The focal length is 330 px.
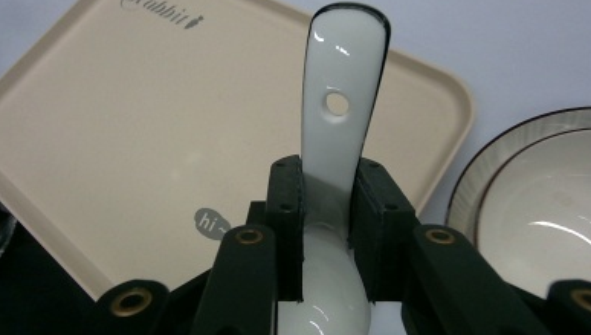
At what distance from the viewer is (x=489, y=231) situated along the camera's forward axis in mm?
173

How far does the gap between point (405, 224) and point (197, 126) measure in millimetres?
219

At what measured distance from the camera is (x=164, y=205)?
0.805ft

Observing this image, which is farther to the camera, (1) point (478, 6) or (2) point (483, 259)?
(1) point (478, 6)

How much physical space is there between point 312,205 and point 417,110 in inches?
6.45

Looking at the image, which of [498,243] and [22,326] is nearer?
[498,243]

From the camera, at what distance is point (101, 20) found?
0.33m

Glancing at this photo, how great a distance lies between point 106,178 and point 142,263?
7.9 cm

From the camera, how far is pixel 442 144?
0.732 feet

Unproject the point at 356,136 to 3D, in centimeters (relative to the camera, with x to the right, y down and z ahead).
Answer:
(1.7, -0.8, 9.0)

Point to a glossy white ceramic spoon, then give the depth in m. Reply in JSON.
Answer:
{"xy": [339, 126], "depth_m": 0.089}

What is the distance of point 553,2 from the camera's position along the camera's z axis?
246mm

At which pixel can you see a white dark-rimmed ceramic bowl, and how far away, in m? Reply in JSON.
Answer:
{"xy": [559, 201], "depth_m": 0.171}

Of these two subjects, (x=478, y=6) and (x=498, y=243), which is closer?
(x=498, y=243)

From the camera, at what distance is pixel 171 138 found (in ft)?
0.87

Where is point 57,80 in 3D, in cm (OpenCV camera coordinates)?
(-22.4, -8.2, 30.9)

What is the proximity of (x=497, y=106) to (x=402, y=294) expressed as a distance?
7.90 inches

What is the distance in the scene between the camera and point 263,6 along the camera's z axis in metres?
0.29

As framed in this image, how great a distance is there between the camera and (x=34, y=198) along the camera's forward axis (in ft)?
0.88
